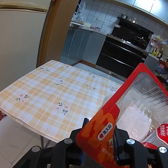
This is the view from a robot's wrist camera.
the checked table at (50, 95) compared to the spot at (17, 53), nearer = checked table at (50, 95)
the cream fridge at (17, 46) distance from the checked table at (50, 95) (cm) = 51
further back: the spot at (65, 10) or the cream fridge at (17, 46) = spot at (65, 10)
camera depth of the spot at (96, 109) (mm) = 478
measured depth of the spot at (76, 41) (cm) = 165
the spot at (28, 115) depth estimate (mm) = 342
